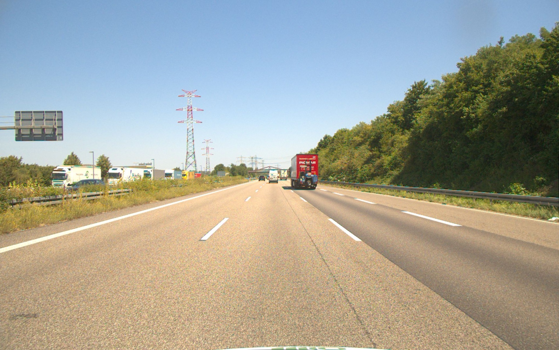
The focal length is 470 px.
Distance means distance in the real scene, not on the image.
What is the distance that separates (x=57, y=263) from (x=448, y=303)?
20.9 feet

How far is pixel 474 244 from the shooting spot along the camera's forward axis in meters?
10.6

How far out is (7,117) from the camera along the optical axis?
48193mm

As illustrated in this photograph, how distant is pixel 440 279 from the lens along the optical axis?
7039 mm

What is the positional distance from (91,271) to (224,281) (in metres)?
2.26

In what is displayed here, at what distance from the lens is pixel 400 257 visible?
29.4ft

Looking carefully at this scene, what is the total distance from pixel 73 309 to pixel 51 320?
46 centimetres

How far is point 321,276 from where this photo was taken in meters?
7.23

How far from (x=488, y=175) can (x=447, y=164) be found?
7.11m

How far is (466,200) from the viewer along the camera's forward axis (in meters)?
25.1

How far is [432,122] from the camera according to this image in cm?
4240

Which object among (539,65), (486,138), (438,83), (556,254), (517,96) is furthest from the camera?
(438,83)

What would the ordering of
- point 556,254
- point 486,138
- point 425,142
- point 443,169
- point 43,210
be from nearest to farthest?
point 556,254 < point 43,210 < point 486,138 < point 443,169 < point 425,142

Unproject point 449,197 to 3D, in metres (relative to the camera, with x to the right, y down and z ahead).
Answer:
(10.25, 1.48, 29.02)

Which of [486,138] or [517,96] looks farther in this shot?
[486,138]

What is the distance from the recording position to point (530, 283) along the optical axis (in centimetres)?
679

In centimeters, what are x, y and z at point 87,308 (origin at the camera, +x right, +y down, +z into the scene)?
(-226, 149, 541)

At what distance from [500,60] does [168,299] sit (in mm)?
35645

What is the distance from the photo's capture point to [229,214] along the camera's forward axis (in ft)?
61.7

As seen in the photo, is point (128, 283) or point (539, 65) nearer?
point (128, 283)

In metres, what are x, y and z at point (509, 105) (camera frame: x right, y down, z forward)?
(13.79, -3.86, 28.75)

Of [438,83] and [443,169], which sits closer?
[443,169]

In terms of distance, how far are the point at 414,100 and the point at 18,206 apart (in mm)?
58360
